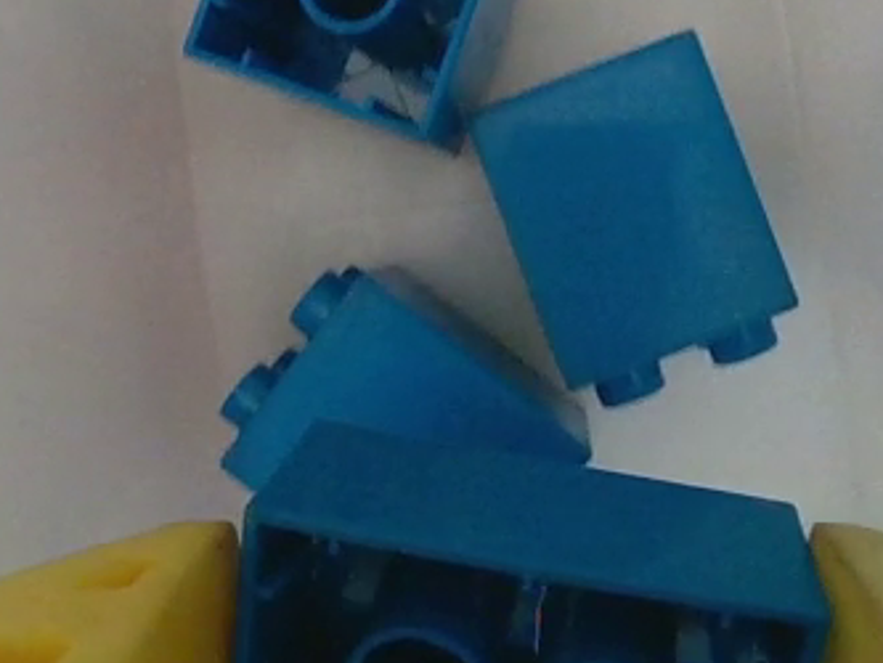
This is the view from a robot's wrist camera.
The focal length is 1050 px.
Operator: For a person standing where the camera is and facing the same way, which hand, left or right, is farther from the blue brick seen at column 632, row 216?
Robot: Left
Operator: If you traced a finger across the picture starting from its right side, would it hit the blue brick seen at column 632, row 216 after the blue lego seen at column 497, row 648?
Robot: No
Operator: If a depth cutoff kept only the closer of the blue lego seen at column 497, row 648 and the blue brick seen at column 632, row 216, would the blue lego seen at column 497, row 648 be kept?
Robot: Yes
